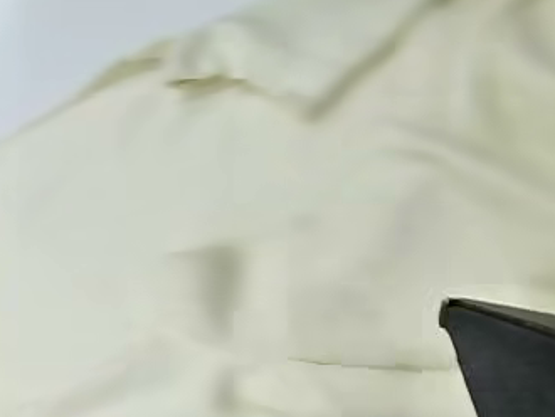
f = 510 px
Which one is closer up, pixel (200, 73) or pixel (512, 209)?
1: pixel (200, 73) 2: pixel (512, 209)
2
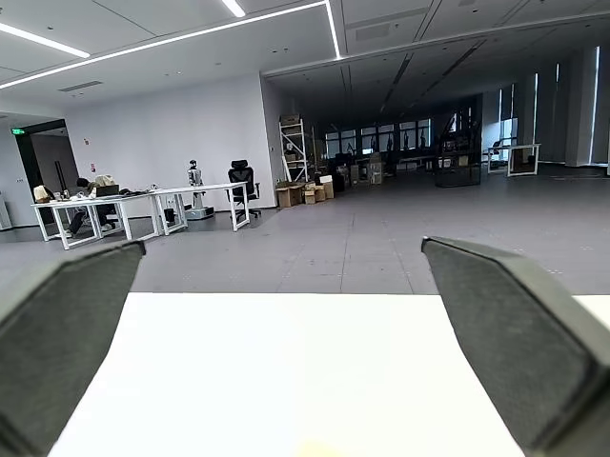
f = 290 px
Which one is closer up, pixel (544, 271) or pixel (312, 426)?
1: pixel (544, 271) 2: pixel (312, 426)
1
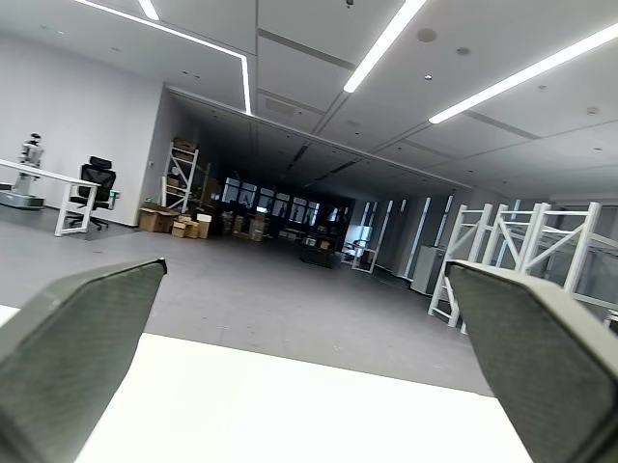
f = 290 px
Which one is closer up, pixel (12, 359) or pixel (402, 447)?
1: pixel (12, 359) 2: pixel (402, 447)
1
